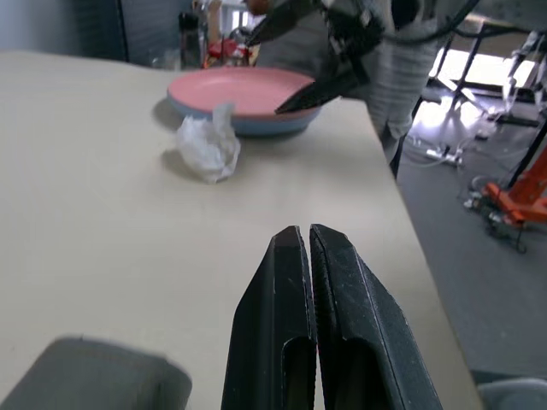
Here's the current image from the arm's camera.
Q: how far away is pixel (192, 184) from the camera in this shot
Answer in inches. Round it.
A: 11
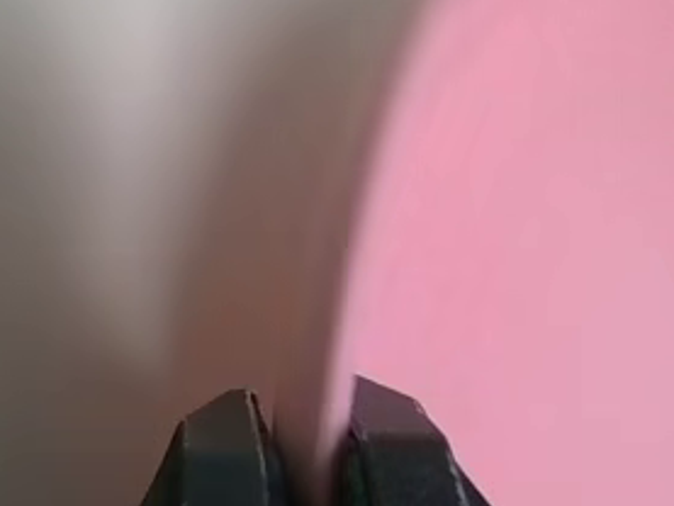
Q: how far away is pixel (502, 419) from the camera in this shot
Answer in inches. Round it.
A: 5
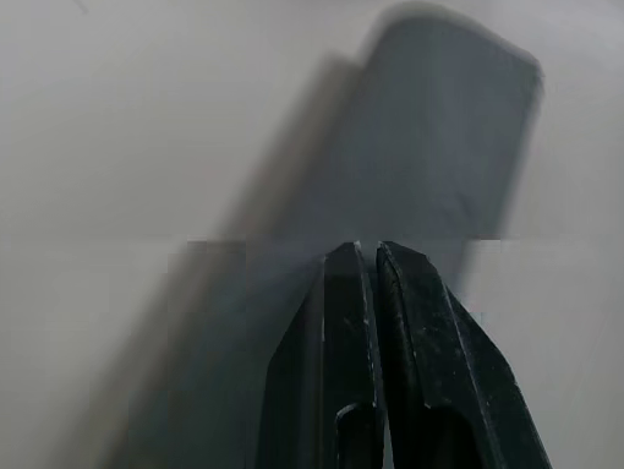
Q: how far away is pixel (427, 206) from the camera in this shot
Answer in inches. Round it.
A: 5
